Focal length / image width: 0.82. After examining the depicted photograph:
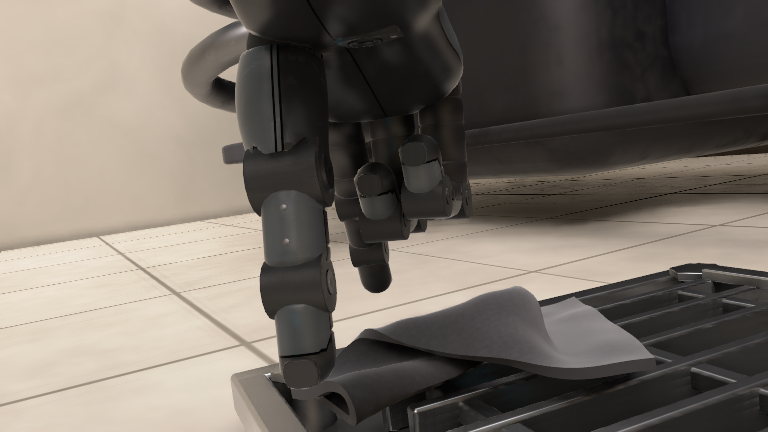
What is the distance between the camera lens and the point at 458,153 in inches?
9.80

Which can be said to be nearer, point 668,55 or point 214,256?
point 668,55

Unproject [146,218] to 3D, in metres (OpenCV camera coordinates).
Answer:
(-0.768, 0.008, 2.047)

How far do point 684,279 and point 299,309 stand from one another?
0.332 meters

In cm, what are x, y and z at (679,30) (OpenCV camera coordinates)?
(39.8, -25.0, 85.3)

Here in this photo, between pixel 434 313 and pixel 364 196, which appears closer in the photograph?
pixel 364 196

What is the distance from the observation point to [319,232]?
0.189 meters

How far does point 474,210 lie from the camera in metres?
1.398

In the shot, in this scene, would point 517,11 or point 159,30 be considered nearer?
point 517,11

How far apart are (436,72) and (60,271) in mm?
1173

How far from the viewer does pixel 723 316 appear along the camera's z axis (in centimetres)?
32.3

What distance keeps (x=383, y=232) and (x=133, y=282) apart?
0.816 metres

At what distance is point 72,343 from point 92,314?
0.138 m

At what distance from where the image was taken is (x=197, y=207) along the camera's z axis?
83.59 inches

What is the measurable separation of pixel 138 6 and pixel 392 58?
6.752 ft

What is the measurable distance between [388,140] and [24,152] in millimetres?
1949

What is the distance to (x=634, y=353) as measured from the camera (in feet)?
0.803

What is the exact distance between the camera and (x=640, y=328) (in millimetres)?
338

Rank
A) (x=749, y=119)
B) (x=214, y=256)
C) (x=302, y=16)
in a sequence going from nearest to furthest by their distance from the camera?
(x=302, y=16) < (x=749, y=119) < (x=214, y=256)

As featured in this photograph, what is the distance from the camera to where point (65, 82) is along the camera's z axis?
1926mm

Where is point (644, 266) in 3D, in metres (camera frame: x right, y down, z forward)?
(0.266, 0.052, 0.647)

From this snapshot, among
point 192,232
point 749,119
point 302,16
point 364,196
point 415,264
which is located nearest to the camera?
point 302,16

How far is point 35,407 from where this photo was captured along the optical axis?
1.443 ft
